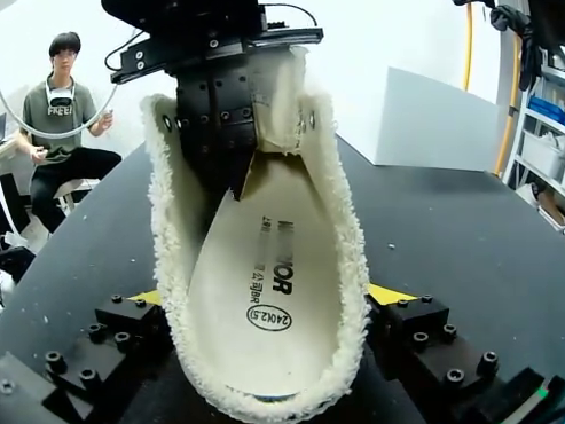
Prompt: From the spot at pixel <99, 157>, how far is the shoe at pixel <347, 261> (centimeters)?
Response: 144.5

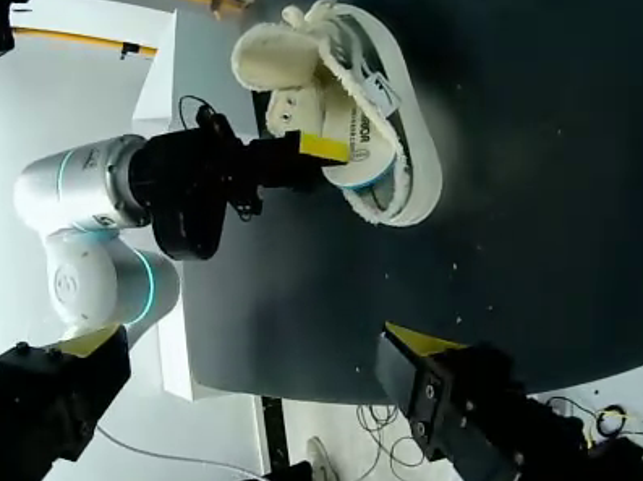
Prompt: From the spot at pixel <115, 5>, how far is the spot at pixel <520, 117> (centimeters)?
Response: 232.2

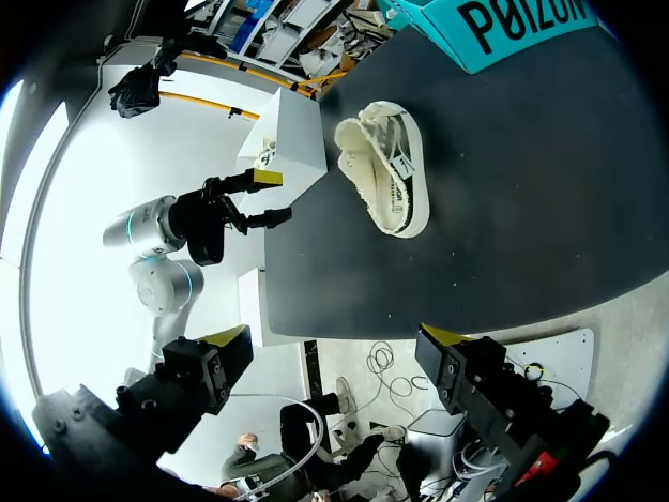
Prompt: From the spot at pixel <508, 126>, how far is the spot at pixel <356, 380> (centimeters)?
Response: 157.1

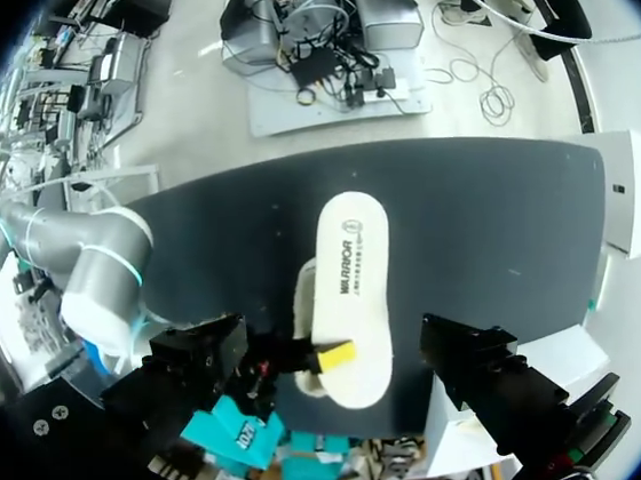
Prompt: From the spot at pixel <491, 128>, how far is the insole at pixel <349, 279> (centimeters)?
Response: 111.3

